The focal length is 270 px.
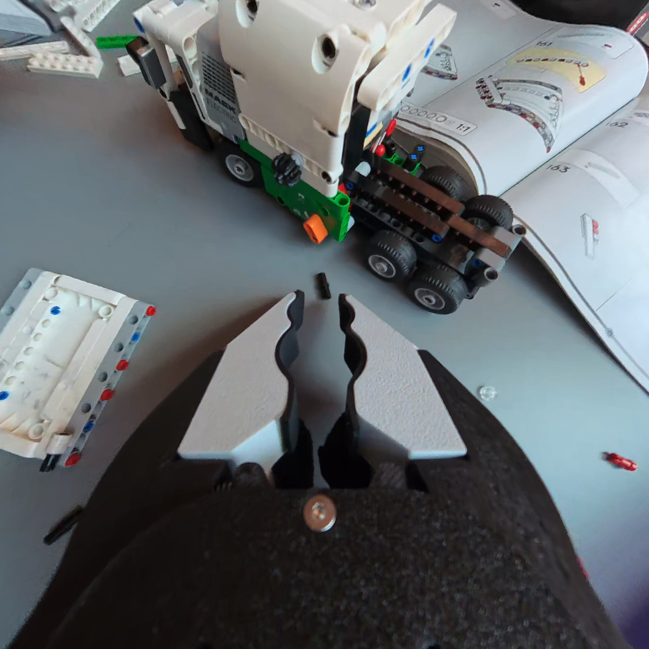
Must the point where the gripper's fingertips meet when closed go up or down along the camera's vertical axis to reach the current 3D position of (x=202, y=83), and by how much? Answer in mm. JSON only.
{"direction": "up", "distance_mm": 98}

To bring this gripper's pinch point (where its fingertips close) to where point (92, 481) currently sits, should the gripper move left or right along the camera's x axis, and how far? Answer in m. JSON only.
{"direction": "left", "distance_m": 0.114}

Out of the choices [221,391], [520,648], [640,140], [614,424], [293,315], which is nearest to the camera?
[520,648]

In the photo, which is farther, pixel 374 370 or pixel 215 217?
pixel 215 217

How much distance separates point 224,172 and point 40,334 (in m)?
0.144

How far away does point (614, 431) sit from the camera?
0.152 meters

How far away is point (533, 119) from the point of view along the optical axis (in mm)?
174

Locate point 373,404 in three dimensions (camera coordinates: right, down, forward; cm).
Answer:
(1.3, 2.2, 7.5)

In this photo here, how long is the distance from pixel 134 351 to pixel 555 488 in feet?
0.785

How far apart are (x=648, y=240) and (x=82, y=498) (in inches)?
13.90

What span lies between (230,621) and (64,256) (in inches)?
8.21

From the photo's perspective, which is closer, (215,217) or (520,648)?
(520,648)

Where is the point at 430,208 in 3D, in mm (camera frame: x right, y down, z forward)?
(60, -65, 153)

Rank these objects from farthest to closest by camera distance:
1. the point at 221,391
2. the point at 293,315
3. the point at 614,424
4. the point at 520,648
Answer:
the point at 614,424 > the point at 293,315 > the point at 221,391 > the point at 520,648

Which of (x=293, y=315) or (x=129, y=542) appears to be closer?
(x=129, y=542)

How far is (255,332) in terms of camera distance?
10.4 cm

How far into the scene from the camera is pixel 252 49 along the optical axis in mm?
96

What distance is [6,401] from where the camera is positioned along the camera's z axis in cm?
14.0

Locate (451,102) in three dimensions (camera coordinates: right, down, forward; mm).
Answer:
(88, -153, 188)

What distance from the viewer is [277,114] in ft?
0.365

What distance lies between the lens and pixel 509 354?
16.1 centimetres

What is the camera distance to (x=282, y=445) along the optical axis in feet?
0.236

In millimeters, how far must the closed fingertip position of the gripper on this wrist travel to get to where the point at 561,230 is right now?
150

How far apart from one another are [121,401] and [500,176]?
0.853 ft

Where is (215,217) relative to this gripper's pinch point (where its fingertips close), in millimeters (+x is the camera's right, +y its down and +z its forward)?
(-70, -54, 24)

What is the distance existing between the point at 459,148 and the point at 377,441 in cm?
18.0

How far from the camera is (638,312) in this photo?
0.544ft
